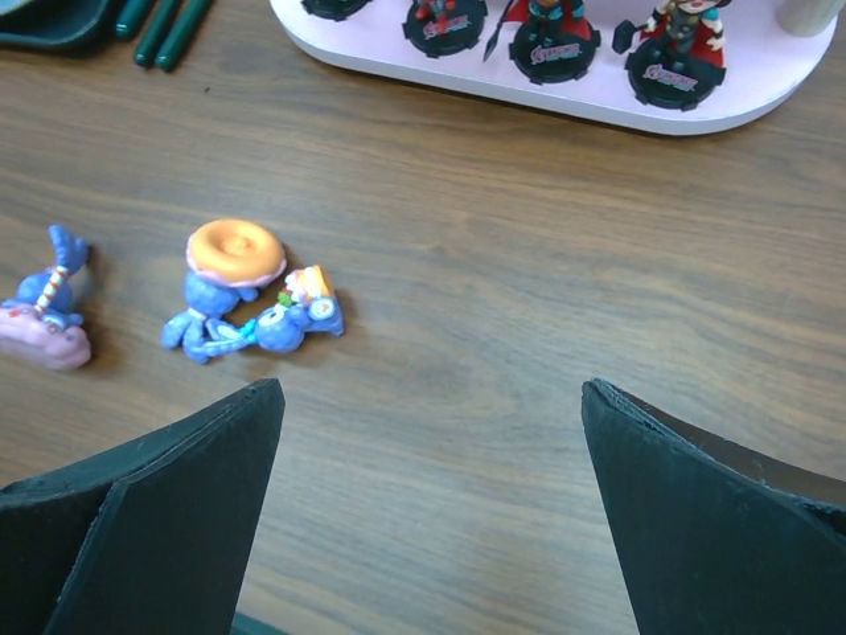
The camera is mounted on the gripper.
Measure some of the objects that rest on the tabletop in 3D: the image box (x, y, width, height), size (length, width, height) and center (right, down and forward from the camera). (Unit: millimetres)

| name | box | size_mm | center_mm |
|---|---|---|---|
| blue toy figurine | [184, 266, 161, 96] | [98, 41, 37] | [-97, 7, 335] |
| blue toy figurine | [161, 220, 126, 139] | [98, 55, 45] | [-131, -16, 343] |

